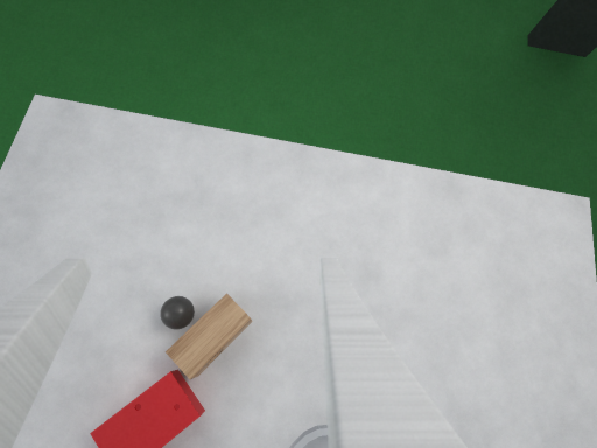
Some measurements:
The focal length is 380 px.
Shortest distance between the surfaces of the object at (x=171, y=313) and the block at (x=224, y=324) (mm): 10
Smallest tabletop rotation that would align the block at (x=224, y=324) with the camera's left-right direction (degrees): 46
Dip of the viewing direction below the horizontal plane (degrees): 72
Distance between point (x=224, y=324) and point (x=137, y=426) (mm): 134
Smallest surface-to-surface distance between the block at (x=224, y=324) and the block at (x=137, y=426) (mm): 11
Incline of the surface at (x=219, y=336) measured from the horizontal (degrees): 1
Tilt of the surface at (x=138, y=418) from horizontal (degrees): 0
